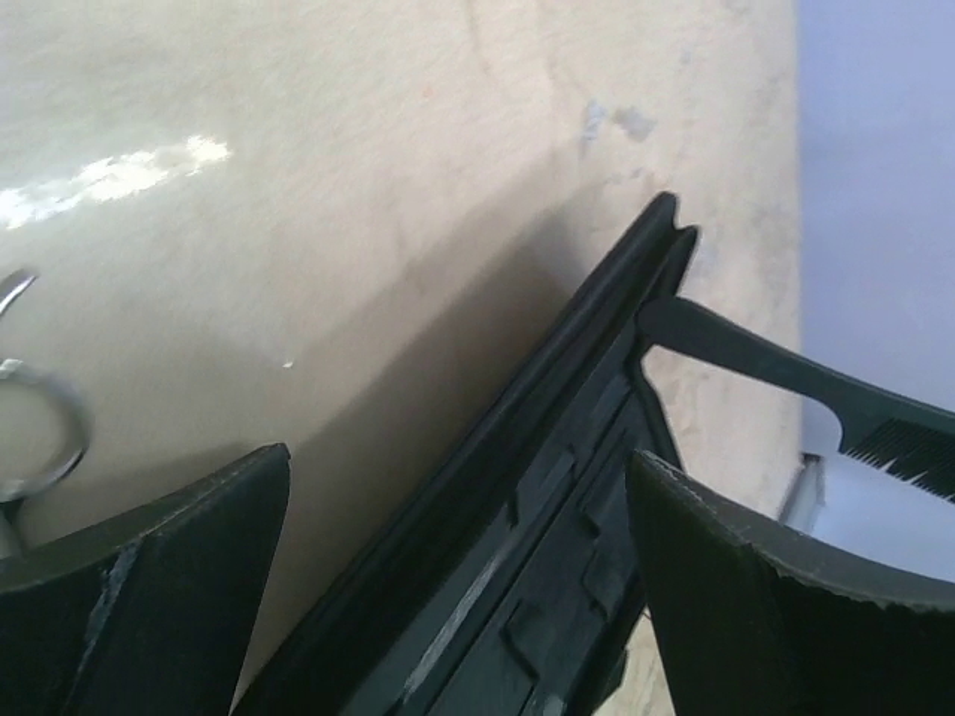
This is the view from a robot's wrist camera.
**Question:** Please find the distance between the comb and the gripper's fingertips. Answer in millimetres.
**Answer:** approx. 159 millimetres

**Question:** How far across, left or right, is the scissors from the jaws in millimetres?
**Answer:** 79 millimetres to the left

